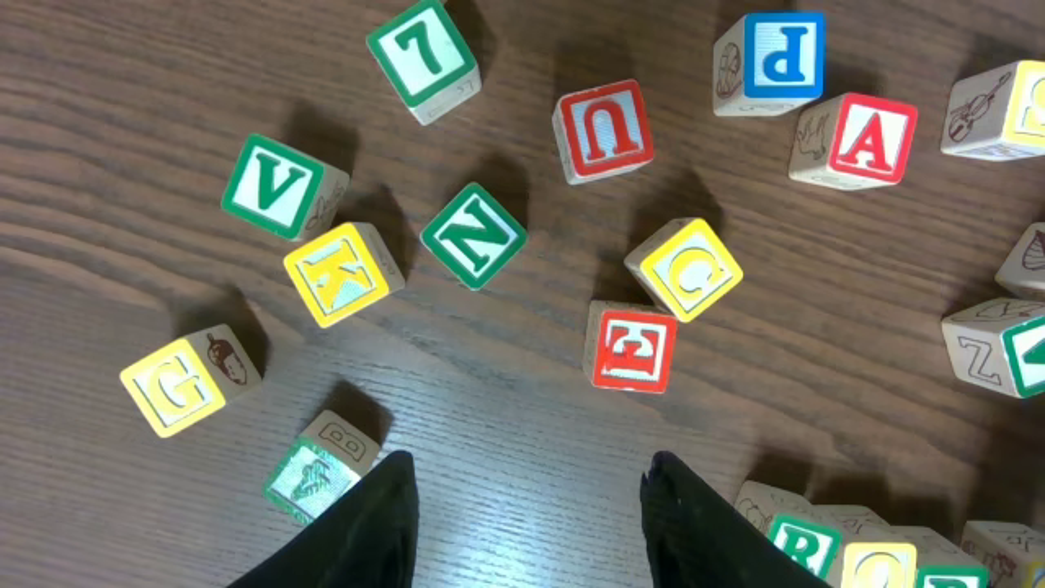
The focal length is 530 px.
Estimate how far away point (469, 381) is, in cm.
23.1
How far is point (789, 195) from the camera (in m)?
0.226
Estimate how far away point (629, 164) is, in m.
0.193
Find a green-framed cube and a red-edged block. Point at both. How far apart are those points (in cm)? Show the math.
Green-framed cube: at (474, 236), depth ≈ 19.4 cm
Red-edged block: at (600, 123), depth ≈ 19.1 cm
Difference in the image plane ≈ 6.1 cm
Depth difference = 19.4 - 19.1 = 0.3 cm
Straight-line distance = √(difference in the image plane² + depth difference²) = √(6.1² + 0.3²) = 6.1 cm
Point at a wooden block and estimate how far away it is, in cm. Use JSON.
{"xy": [854, 136], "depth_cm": 19.4}
